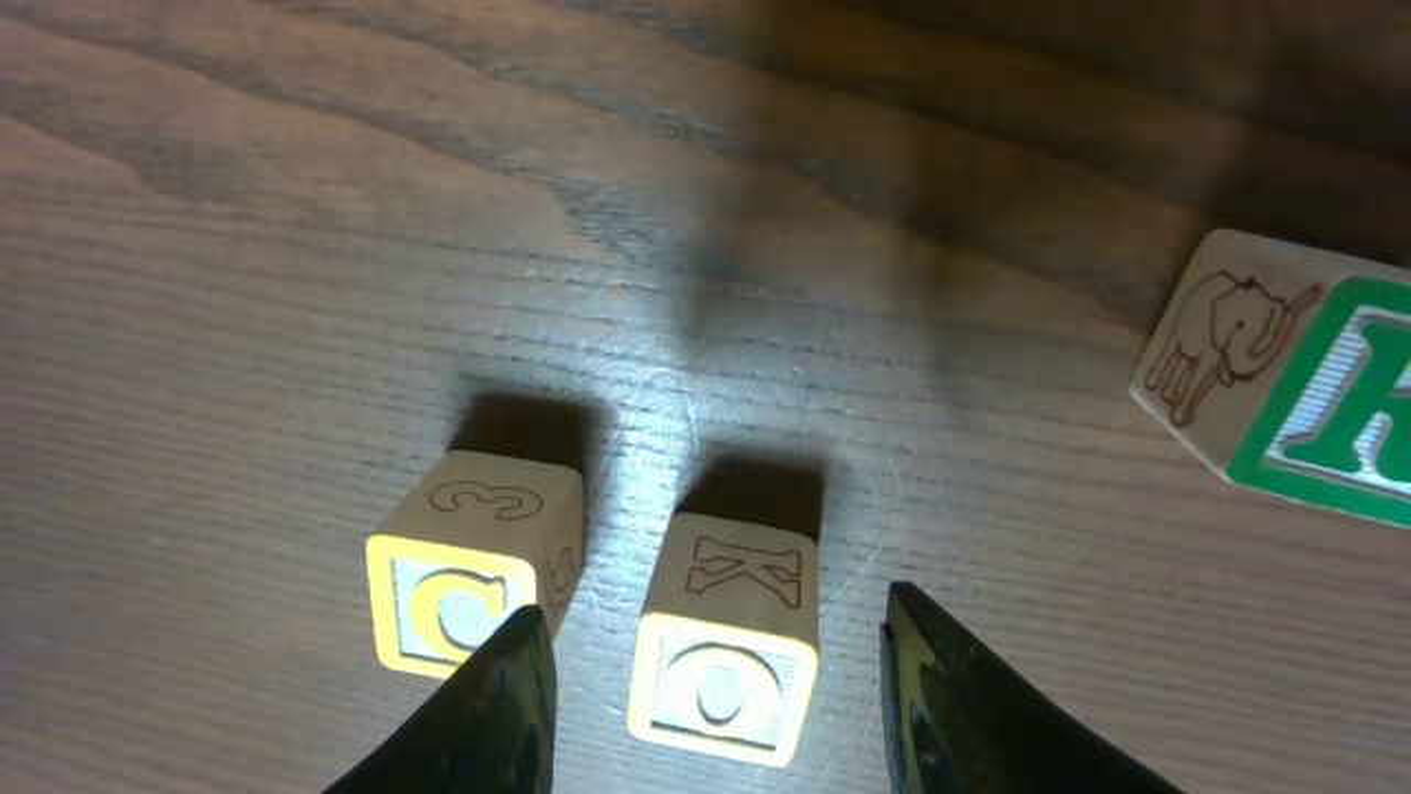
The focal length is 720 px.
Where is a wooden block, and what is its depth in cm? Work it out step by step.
Position in the image: (1271, 378)
Edge pixels: (1262, 488), (1318, 252)
Size in pixels = sqrt((1318 - 1262)^2 + (488 - 252)^2) = 243 px
True size: about 3.1 cm
Depth = focal length * true size / size in pixels = 720 * 3.1 / 243 = 9.2 cm
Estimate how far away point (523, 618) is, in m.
0.088
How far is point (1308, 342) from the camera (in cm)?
8.7
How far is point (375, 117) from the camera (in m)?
0.121
